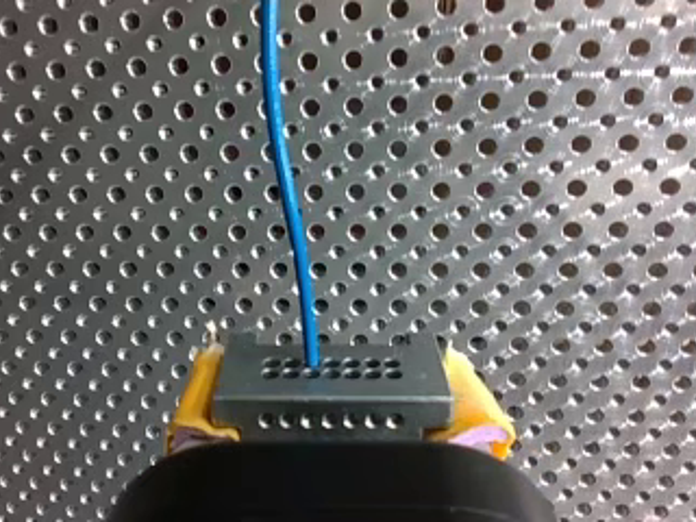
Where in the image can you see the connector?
[333,381]

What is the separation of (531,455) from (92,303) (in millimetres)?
250

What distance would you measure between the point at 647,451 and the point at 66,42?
1.157ft

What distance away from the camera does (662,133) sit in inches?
11.57

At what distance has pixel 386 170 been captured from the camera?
310mm

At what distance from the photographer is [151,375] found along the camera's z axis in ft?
1.177

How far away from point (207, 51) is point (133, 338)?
6.18 inches

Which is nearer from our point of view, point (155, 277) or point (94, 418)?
point (155, 277)

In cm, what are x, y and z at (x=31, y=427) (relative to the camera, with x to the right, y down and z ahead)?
(-18.6, 9.8, 37.8)

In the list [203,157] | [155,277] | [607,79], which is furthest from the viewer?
[155,277]

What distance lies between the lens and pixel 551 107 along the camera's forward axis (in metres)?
0.294

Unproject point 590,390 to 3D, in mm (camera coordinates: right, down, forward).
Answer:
(123, 66, 338)

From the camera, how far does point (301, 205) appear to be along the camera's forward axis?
319 millimetres

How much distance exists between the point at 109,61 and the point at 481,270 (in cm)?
20.3

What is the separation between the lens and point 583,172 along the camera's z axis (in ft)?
0.991

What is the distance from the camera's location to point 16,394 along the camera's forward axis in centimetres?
37.5

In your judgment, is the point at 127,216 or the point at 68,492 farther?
the point at 68,492

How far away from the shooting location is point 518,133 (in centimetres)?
29.9
